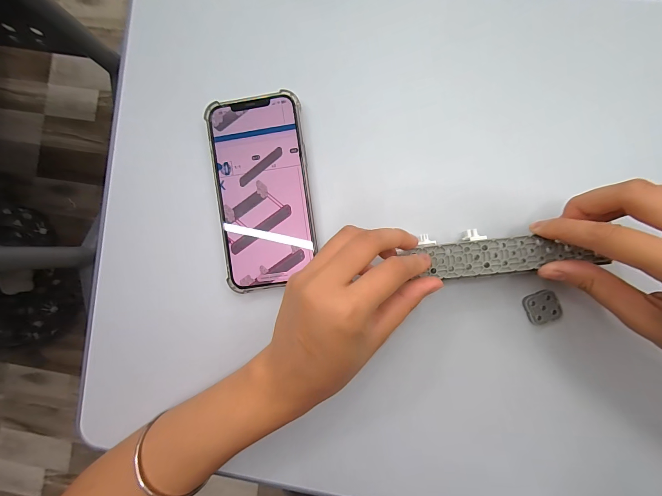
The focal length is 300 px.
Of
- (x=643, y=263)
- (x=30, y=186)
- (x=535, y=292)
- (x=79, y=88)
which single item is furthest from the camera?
(x=79, y=88)

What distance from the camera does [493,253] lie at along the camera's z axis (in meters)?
0.218

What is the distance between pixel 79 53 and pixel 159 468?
0.855 metres

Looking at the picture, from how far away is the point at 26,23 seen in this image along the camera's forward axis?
610 millimetres

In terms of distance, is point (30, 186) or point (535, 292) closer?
point (535, 292)

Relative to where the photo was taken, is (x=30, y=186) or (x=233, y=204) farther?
(x=30, y=186)

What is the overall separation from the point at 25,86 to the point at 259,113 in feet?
3.897

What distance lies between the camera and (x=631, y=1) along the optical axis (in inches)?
9.70

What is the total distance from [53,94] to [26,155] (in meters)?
0.218

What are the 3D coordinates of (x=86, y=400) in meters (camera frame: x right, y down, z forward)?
(-0.229, 0.143, 0.281)

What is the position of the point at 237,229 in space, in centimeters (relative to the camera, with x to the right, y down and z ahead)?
(-8.1, -1.6, 25.8)

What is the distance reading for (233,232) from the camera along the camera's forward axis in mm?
258

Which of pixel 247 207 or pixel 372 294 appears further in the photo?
pixel 247 207

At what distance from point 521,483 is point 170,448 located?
0.957ft

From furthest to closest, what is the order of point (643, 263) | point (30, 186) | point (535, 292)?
point (30, 186) > point (535, 292) > point (643, 263)

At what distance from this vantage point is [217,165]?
0.257 m

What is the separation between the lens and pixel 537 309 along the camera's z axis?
245 mm

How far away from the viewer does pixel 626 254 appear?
0.549 ft

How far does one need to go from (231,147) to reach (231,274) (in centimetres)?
10.9

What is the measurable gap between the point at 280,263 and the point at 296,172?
7.8 cm

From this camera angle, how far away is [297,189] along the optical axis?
0.829 feet

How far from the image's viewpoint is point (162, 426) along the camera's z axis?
9.06 inches

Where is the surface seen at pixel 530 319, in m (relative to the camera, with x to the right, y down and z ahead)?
(0.164, 0.059, 0.247)
